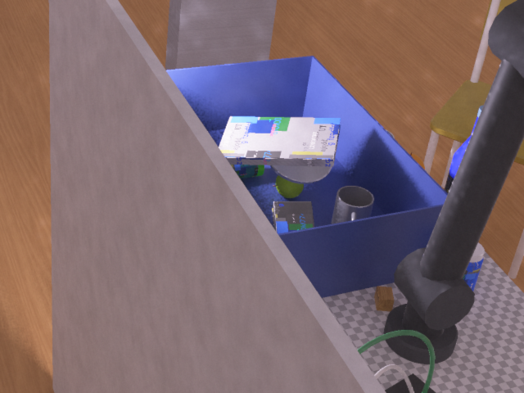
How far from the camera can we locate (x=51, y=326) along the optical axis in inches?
110.65

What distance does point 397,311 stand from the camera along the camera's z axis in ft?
5.621

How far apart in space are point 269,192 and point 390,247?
0.354 m

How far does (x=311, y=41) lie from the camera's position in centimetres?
459.5

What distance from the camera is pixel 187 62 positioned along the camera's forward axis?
3748 millimetres

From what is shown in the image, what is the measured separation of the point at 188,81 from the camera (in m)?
2.102

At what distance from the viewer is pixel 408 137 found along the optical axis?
12.967ft

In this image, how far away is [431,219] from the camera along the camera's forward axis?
177.4 centimetres

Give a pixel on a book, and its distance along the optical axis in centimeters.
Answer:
(281, 141), 192.6 centimeters

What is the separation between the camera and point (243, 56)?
3.835 meters

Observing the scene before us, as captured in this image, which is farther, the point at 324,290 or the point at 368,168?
the point at 368,168

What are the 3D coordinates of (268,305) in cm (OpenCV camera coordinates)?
(0.7, 12.6, 110.6)

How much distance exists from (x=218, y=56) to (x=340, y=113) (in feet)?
5.708

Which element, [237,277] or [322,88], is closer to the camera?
[237,277]

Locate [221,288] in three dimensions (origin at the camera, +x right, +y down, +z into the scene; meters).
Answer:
(-0.053, 0.120, 1.245)

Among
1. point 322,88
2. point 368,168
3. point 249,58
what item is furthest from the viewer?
point 249,58

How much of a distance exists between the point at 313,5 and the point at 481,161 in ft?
11.812

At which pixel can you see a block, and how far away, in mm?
[384, 298], 1751 mm

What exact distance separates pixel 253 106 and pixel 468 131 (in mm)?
1135
